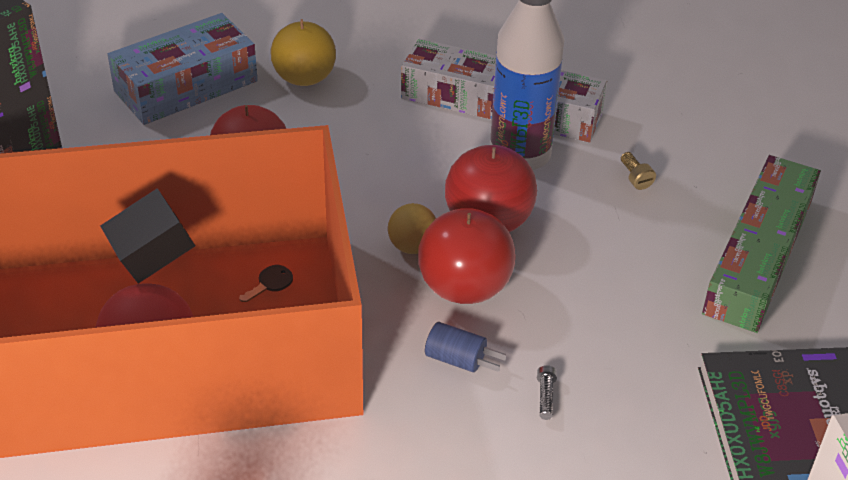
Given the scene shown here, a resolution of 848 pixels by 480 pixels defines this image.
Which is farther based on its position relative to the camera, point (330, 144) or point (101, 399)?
point (330, 144)

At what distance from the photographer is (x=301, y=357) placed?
921 mm

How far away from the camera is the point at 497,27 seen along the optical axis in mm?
1352

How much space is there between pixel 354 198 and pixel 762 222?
352 millimetres

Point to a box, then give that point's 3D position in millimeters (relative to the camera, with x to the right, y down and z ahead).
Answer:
(761, 244), at (277, 4, 1066)

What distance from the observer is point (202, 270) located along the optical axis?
1.080m

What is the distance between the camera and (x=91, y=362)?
889mm

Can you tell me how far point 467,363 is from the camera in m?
0.996

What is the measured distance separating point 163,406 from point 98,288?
6.77 inches

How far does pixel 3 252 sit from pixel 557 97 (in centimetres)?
49.0

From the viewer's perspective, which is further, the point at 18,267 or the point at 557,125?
the point at 557,125

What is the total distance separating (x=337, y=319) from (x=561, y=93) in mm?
407

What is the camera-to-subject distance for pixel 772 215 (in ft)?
3.583

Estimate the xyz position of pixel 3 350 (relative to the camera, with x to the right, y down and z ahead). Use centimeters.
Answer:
(-28.0, 7.4, 86.7)

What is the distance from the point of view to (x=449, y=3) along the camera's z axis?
138.2cm

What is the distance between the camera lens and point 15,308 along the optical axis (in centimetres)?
104.5

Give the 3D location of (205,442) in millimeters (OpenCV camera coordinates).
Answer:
(-161, 149, 956)

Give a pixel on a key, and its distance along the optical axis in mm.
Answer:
[270,281], 1068 mm

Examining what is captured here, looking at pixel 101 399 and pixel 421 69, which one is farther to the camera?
pixel 421 69
